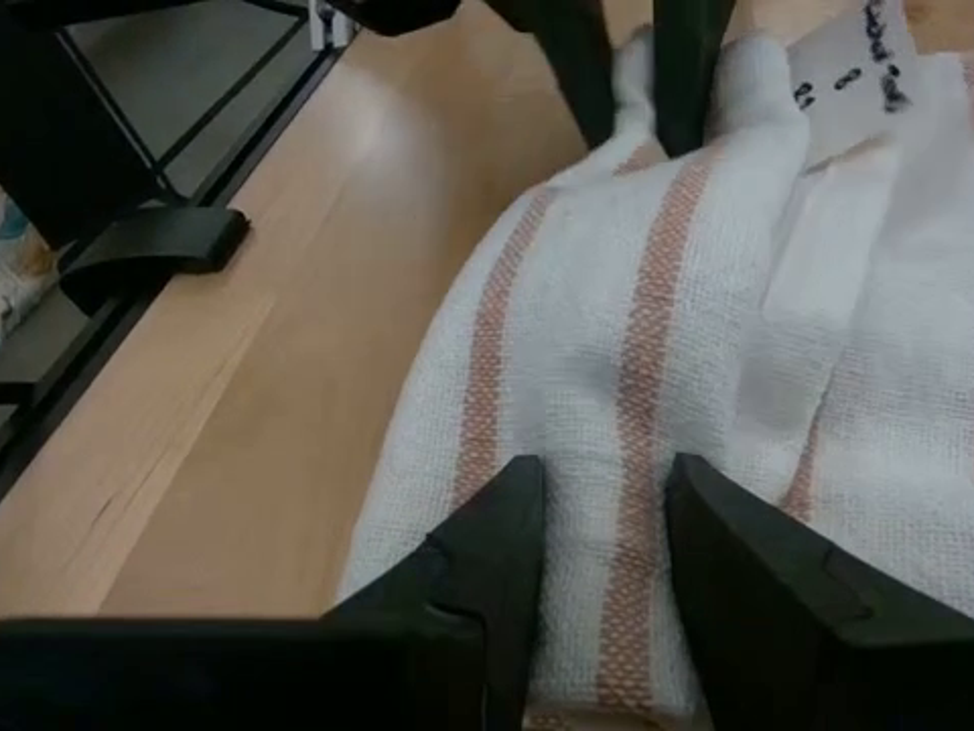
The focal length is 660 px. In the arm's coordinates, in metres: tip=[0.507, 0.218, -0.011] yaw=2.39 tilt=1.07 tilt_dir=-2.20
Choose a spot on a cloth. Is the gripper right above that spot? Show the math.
Cloth: at (814, 362)
Where the gripper would land: (610, 481)
Error right in the image ~ 0.037 m
Error up in the image ~ 0.020 m
Image right, in the arm's axes = (cos(yaw), sin(yaw)) = (cos(2.39), sin(2.39)) = (-0.731, 0.683)
Image up, in the arm's axes = (-sin(yaw), cos(yaw)) = (-0.683, -0.731)
Move = error right * image right + error up * image up = 0.037 * (-0.731, 0.683) + 0.020 * (-0.683, -0.731) = (-0.041, 0.011) m
New position = tip + move = (0.507, 0.218) + (-0.041, 0.011) = (0.466, 0.229) m
Distance to move = sqrt((-0.041)**2 + 0.011**2) = 0.042 m
Lined up (within 0.02 m)? 0.042 >= 0.02, so no
